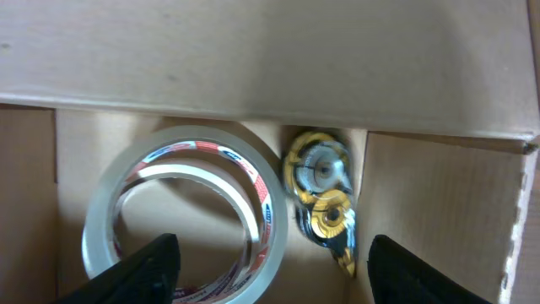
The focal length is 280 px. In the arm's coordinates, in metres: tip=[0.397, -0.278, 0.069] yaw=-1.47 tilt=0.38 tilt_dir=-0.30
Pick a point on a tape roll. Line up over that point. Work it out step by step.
Tape roll: pixel (239, 287)
Spot straight below the gripper: (255, 205)
Offset right in the image ≈ -0.010 m
Offset up in the image ≈ -0.039 m
Image right, in the arm's axes = (cos(yaw), sin(yaw)) = (cos(-1.47), sin(-1.47)) = (0.101, -0.995)
Image up, in the arm's axes = (-sin(yaw), cos(yaw)) = (0.995, 0.101)
Move = offset right · image right + offset up · image up = -0.010 · (0.101, -0.995) + (-0.039) · (0.995, 0.101) = (-0.040, 0.006) m
New position = tip + move = (0.397, -0.278) + (-0.040, 0.006) = (0.357, -0.272) m
Distance to move = √((-0.040)² + 0.006²) = 0.040 m
Lined up before moving (within 0.02 m)? 0.040 ≥ 0.02, so no
